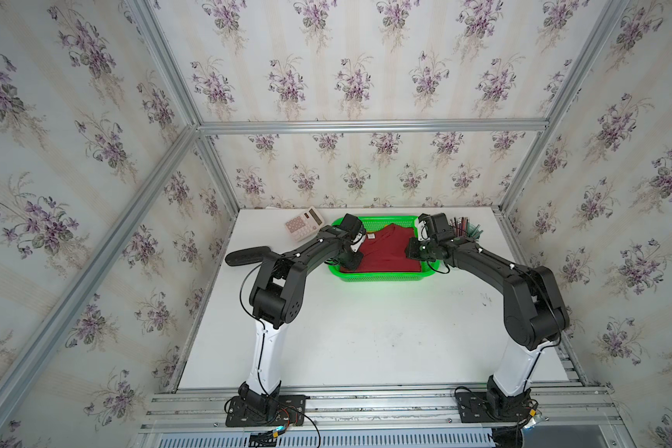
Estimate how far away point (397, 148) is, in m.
1.076
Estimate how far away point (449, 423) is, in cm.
73.3
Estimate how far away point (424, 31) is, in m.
0.792
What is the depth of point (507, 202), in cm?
123.1
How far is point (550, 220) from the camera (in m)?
1.014
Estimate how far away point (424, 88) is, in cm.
90.9
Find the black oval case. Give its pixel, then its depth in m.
(244, 256), 1.032 m
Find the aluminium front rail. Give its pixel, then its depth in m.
(571, 404), 0.772 m
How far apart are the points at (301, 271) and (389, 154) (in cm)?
68.8
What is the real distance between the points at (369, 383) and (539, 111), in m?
1.027
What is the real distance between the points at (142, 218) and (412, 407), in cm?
85.2
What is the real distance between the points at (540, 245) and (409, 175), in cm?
56.5
